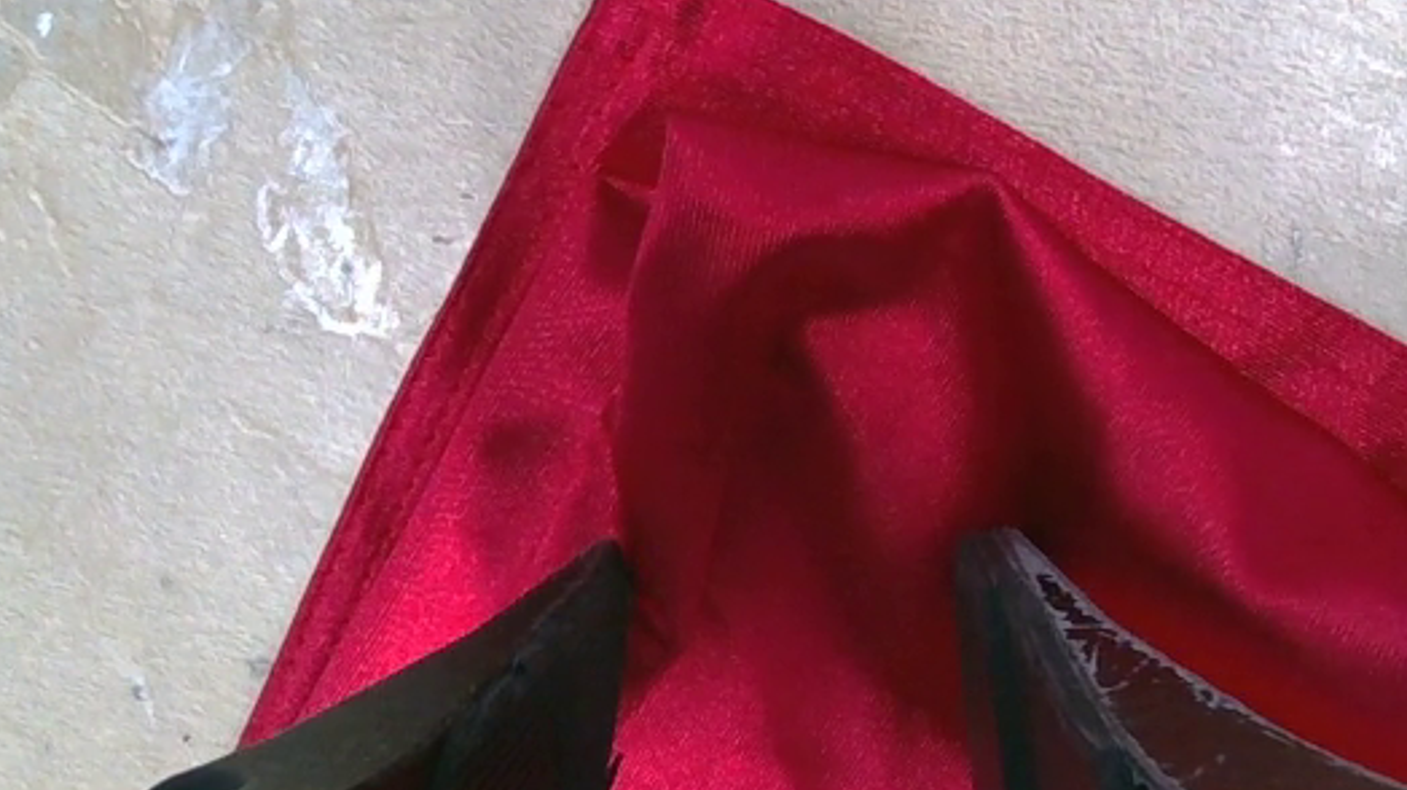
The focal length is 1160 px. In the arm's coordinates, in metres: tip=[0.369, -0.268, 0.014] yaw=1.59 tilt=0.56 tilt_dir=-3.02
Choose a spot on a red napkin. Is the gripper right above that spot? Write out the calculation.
Red napkin: at (825, 339)
Spot straight below the gripper: (810, 558)
Offset right in the image ≈ 0.002 m
Offset up in the image ≈ 0.029 m
Image right, in the arm's axes = (cos(yaw), sin(yaw)) = (cos(1.59), sin(1.59)) = (-0.019, 1.000)
Image up, in the arm's axes = (-sin(yaw), cos(yaw)) = (-1.000, -0.019)
Move = offset right × image right + offset up × image up = 0.002 × (-0.019, 1.000) + 0.029 × (-1.000, -0.019) = (-0.029, 0.001) m
Target = tip + move = (0.369, -0.268) + (-0.029, 0.001) = (0.340, -0.267) m
Distance to move = √((-0.029)² + 0.001²) = 0.029 m
Lined up (within 0.02 m)? 0.029 ≥ 0.02, so no
